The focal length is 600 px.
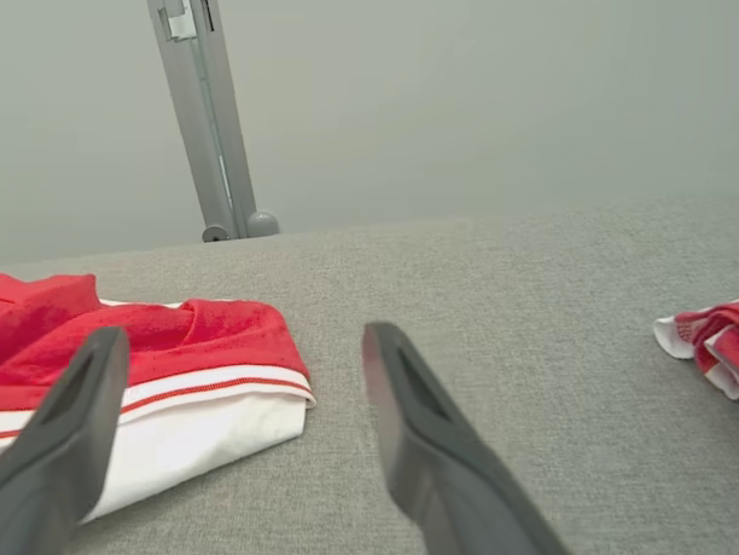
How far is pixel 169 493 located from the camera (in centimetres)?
22.4

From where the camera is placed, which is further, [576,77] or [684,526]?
[576,77]

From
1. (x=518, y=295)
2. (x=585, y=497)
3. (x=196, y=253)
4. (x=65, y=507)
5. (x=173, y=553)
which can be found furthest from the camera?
(x=196, y=253)

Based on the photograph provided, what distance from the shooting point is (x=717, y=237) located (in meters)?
0.382

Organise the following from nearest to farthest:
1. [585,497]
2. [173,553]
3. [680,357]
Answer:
1. [173,553]
2. [585,497]
3. [680,357]

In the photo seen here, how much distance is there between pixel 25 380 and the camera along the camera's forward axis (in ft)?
0.747

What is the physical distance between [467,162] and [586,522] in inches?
22.58

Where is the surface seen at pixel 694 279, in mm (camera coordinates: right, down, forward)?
(158, 2, 342)

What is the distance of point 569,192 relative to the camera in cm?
77.1

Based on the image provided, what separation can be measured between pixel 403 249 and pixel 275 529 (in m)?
0.217

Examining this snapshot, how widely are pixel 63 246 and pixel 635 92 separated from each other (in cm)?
70.9

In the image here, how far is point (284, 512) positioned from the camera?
0.715 ft

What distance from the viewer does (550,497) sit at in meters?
0.225

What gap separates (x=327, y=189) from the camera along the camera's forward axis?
29.79 inches

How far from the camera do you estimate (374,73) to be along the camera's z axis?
687 mm

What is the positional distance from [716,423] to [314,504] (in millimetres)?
153

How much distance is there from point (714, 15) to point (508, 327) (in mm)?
538

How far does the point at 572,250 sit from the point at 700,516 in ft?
0.596

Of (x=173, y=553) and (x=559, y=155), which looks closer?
(x=173, y=553)

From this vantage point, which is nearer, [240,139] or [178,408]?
[178,408]

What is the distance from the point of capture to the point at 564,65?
697 millimetres

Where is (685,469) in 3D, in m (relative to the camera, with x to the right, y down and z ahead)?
(0.108, 0.067, 0.235)

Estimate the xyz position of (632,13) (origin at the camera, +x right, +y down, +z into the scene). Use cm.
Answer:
(25.6, -26.3, 67.5)
